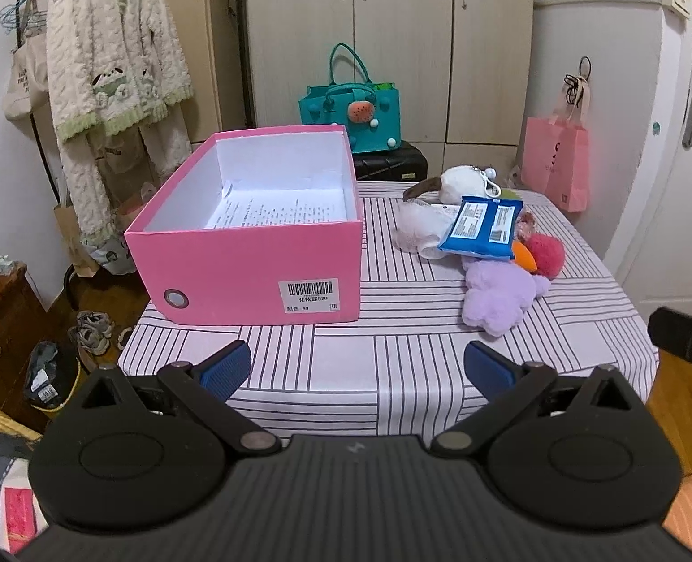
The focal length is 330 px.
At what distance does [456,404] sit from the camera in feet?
0.847

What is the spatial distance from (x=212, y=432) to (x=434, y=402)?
0.753 ft

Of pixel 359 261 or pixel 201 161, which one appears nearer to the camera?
pixel 359 261

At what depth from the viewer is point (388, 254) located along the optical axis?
399 mm

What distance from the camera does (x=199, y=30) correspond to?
868 millimetres

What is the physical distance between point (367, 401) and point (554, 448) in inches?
8.55

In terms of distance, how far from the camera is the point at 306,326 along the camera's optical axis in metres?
0.314

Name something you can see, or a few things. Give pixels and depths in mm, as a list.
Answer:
- teal bag (350, 111): 867 mm
- printed sheet (278, 209): 474 mm
- pink box (257, 267): 264 mm

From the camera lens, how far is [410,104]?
1.063 metres

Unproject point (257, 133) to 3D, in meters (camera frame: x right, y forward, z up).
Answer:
(-0.134, 0.454, 0.219)

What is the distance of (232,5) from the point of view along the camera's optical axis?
0.954 meters

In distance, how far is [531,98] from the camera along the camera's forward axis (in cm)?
104.1

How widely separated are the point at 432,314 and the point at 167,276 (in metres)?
0.252

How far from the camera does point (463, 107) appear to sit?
3.538ft

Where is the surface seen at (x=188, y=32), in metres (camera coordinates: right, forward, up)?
(-0.583, 0.862, 0.893)

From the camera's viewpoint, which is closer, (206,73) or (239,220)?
(239,220)

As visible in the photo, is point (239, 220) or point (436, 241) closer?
point (436, 241)
